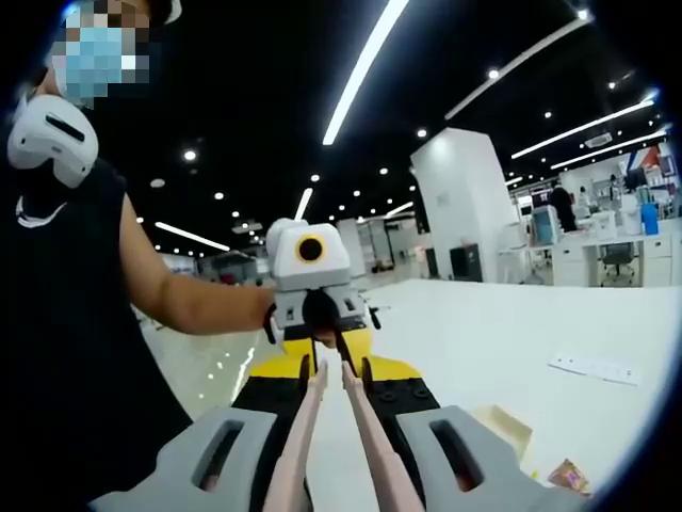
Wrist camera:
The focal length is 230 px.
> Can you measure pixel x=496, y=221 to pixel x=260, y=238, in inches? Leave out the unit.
207.3
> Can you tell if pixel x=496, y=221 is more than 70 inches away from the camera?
Yep
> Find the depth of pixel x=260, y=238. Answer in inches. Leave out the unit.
224.4
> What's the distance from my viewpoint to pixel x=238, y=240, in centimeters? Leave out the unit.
562.8
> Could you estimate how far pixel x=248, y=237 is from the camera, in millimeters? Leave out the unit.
5673
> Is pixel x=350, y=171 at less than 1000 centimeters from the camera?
Yep
